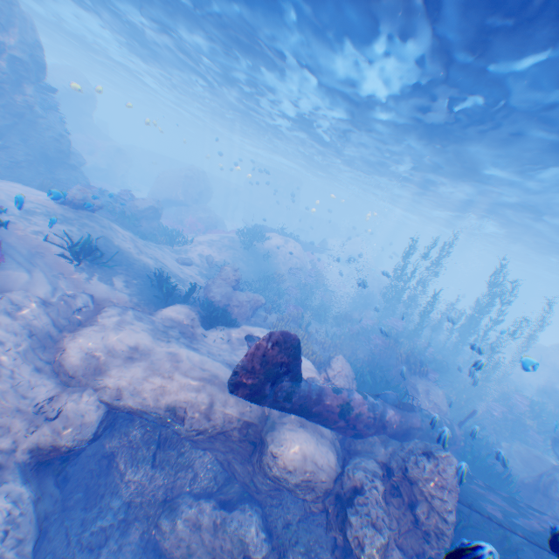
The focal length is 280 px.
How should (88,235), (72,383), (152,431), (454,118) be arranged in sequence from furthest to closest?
(454,118)
(88,235)
(152,431)
(72,383)

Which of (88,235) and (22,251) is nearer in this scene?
(22,251)

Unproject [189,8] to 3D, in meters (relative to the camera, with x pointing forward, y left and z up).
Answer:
(13.35, 4.32, 12.96)

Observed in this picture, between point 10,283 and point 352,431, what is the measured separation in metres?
10.6

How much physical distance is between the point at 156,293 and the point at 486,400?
19.2 meters

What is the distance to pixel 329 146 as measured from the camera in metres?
26.7

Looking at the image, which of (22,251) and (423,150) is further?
(423,150)

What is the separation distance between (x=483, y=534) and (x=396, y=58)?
52.1 feet

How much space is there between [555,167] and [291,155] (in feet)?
103

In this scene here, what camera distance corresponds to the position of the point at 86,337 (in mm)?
8039

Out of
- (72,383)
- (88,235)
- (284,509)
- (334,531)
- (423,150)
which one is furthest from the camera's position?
(423,150)

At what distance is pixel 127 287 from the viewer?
36.1 feet

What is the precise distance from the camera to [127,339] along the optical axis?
8.39 m

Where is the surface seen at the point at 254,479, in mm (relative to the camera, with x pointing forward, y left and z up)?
(8219, 732, -5869)

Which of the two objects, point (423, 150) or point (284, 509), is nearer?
point (284, 509)

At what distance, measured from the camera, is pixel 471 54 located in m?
8.91

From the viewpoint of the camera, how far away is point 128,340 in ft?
27.6

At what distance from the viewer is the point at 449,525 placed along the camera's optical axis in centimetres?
637

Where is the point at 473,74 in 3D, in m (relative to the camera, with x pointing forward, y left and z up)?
(9.72, -6.76, 7.12)

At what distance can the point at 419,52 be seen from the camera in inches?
386

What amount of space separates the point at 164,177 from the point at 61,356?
27.4 meters

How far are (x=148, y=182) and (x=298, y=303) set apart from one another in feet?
121

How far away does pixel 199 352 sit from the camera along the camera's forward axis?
9406 mm
